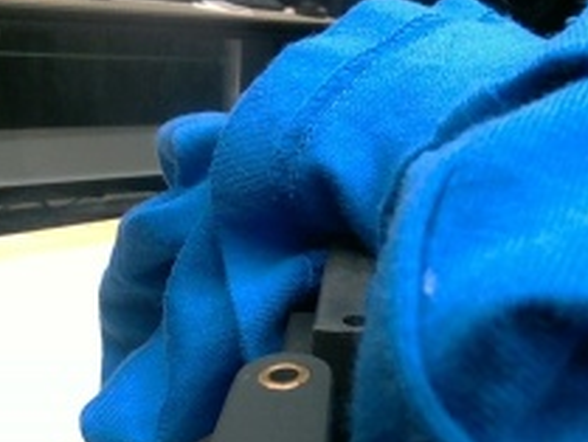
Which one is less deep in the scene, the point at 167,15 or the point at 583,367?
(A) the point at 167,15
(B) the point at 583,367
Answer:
(B)
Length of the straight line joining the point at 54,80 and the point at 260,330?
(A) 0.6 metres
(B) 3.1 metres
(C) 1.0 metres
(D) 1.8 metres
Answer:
(D)
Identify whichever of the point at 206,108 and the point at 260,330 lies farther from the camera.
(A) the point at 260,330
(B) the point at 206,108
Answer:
(B)
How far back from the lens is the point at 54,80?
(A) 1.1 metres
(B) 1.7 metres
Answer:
(B)
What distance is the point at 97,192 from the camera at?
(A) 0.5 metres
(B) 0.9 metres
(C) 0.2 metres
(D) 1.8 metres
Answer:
(D)
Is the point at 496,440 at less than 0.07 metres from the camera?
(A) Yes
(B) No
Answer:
(A)
